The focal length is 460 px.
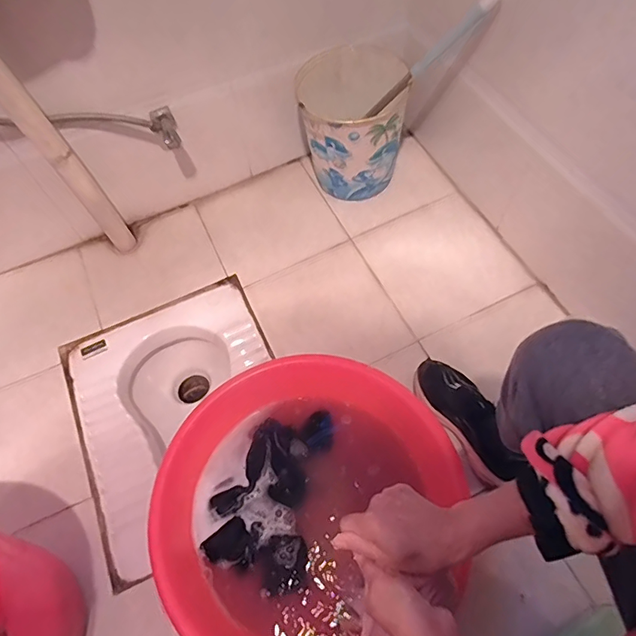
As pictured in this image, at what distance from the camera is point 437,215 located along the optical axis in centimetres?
115.6

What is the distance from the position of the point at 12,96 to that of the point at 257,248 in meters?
0.561

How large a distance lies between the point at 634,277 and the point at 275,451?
687mm

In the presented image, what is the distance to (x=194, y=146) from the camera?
1.102 m

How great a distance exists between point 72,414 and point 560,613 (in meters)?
0.973

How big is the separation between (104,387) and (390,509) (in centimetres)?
76.8

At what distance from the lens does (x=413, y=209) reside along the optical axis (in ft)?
3.889

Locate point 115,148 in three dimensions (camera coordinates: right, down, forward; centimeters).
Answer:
(-44.6, -37.4, 101.3)

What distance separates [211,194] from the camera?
1257mm

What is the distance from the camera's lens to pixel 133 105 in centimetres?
95.2

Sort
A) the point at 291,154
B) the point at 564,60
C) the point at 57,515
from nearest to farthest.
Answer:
the point at 564,60
the point at 57,515
the point at 291,154

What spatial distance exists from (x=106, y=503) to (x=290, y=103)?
968mm

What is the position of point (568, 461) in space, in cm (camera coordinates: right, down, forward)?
(20.3, 11.6, 37.3)

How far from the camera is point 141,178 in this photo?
3.615ft

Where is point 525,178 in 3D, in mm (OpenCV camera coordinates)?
(431, -290, 953)

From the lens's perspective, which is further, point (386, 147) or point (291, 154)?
point (291, 154)

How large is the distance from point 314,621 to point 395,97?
1.005 meters

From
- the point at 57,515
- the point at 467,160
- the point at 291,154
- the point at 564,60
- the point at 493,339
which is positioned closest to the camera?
the point at 564,60

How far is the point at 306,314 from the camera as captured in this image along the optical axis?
1045 millimetres

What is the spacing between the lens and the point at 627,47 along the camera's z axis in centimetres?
66.0

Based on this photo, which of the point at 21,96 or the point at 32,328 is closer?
the point at 21,96

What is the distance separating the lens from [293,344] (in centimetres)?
100.1

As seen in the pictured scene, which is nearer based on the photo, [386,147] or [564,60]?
[564,60]
